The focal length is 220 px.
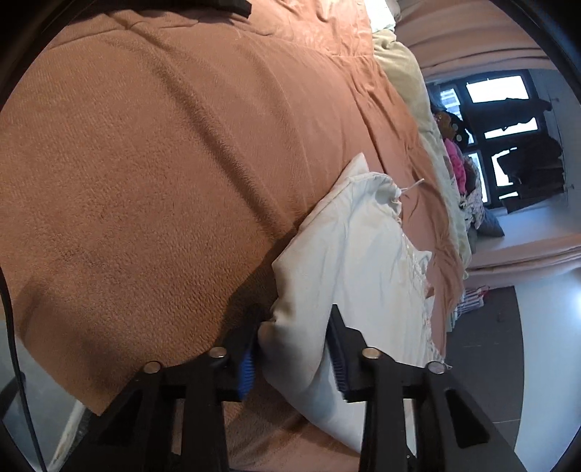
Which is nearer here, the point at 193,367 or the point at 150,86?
the point at 193,367

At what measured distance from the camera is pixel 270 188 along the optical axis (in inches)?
5.92

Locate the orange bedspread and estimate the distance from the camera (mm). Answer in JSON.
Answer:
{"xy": [145, 182], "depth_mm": 88}

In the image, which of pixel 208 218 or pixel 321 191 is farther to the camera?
pixel 321 191

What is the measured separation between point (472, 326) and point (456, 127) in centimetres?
178.1

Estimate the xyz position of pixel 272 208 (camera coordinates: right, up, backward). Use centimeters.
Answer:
(-1.2, 2.9, -14.8)

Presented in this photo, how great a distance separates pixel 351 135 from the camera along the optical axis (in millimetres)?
315

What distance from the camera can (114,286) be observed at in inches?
2.86

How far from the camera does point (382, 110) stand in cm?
56.1

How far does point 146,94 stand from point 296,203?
133mm

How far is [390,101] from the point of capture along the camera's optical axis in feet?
2.007

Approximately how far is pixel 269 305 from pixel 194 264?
5.2cm

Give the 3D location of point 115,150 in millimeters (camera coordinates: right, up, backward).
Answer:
(-85, 49, -75)

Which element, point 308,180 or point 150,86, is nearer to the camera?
point 150,86

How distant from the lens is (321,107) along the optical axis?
25.4cm

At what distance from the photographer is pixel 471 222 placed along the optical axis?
5.124 ft

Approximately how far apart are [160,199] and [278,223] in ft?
0.260

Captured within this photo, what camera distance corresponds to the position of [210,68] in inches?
4.71
